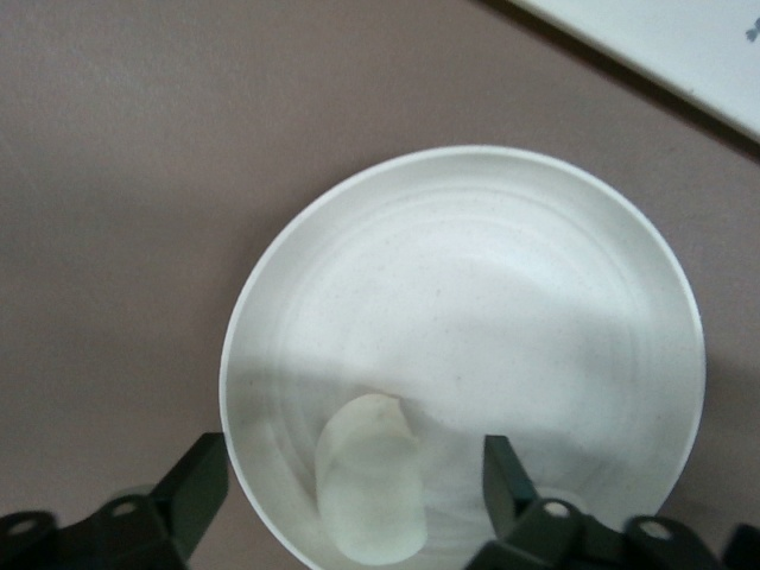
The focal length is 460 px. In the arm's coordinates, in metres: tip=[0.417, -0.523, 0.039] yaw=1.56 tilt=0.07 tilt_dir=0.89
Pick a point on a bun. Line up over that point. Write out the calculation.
Bun: at (369, 493)
Where the gripper would land: (355, 437)
Error right in the picture: about 0.005 m
Error up in the picture: about -0.018 m
Picture right, in the arm's axes = (cos(yaw), sin(yaw)) = (cos(1.56), sin(1.56)) = (0.011, 1.000)
Picture up, in the arm's axes = (-sin(yaw), cos(yaw)) = (-1.000, 0.011)
Move = error right * picture right + error up * picture up = 0.005 * (0.011, 1.000) + (-0.018) * (-1.000, 0.011) = (0.018, 0.005) m
Goal = tip + move = (0.417, -0.523) + (0.018, 0.005) = (0.435, -0.518) m
Distance to move = sqrt(0.018^2 + 0.005^2) = 0.019 m
Already lined up (within 0.02 m)? 0.019 < 0.02, so yes
